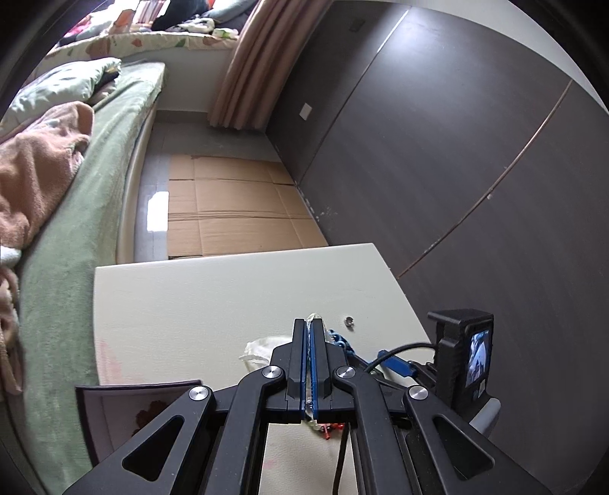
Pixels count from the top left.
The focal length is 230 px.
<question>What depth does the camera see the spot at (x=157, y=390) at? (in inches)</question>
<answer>4.9</answer>
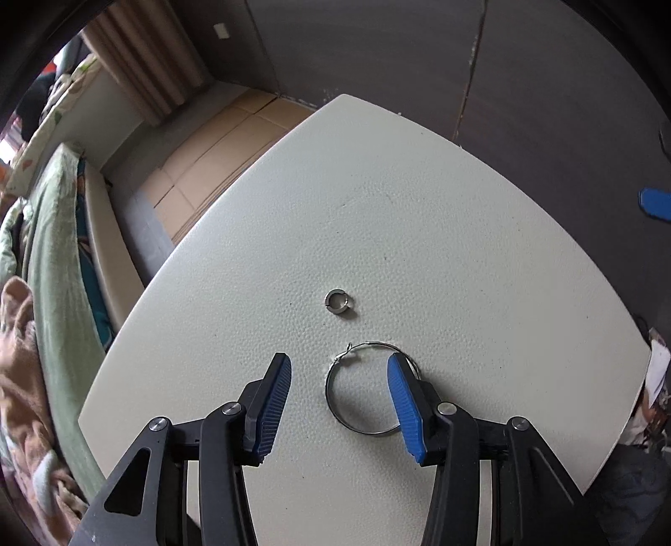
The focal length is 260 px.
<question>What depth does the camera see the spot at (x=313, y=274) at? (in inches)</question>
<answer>5.7</answer>
